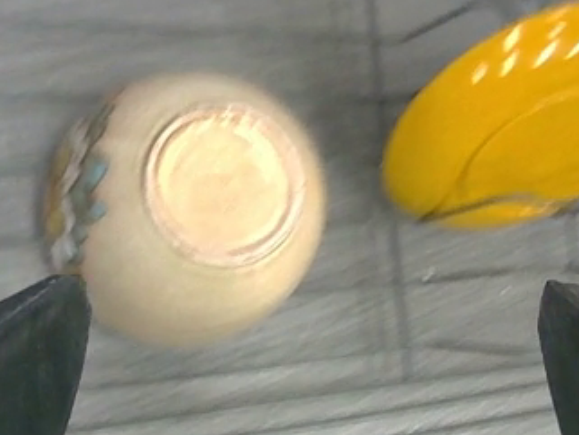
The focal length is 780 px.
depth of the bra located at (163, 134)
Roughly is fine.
No bra in view, so I can't say.
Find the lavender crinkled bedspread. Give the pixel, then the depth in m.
I don't see any lavender crinkled bedspread in this image.
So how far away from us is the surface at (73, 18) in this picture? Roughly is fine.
Depth: 0.35 meters.
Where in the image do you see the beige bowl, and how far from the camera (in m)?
(193, 204), 0.28 meters
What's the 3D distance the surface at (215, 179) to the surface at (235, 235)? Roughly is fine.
It's about 0.02 meters.
